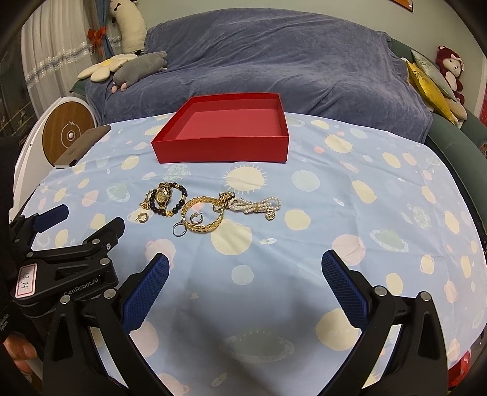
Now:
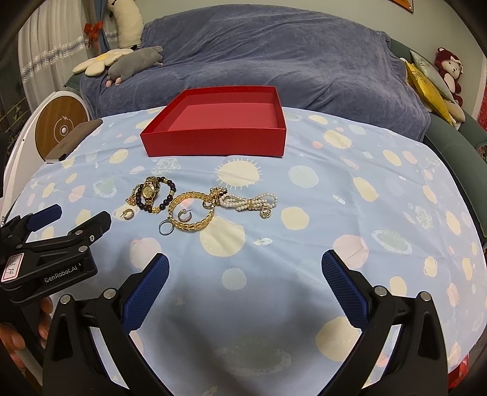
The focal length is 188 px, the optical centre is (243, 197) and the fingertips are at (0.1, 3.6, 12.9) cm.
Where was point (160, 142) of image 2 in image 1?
[170, 150]
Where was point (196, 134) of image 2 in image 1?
[204, 142]
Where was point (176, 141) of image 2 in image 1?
[185, 149]
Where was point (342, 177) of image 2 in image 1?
[342, 180]
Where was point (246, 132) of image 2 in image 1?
[251, 141]
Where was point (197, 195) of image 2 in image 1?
[207, 199]
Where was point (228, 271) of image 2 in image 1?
[237, 268]
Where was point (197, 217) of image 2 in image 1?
[207, 219]
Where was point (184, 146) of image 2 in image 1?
[193, 153]
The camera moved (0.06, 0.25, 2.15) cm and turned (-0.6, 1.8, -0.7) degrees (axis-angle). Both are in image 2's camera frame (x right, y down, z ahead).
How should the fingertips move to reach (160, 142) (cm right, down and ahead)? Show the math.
Same point in image 1: (170, 150)
Lens distortion: too large to triangulate
Depth ≈ 27.9 cm
Right of the camera ≈ -13.8 cm
Down from the camera ≈ -9.1 cm
Offset = (right, down, depth) - fingertips = (-13.8, -9.1, 27.9) - (0.1, 3.6, 12.9) = (-13.9, -12.7, 15.0) cm
Is that point where the fingertips would close? no
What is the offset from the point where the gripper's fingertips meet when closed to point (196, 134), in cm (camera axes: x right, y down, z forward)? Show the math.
Same point in image 1: (204, 142)
Lens distortion: small
Without the rotation = (204, 142) rotated by (0.6, -1.8, 0.7) degrees = (198, 139)
Parallax in y = 139 - 134 = 5 px, too small to triangulate
Depth ≈ 26.5 cm
Right of the camera ≈ -7.1 cm
Down from the camera ≈ -9.6 cm
Offset = (right, down, depth) - fingertips = (-7.1, -9.6, 26.5) - (0.1, 3.6, 12.9) = (-7.2, -13.2, 13.6) cm
Is that point where the fingertips would close? no
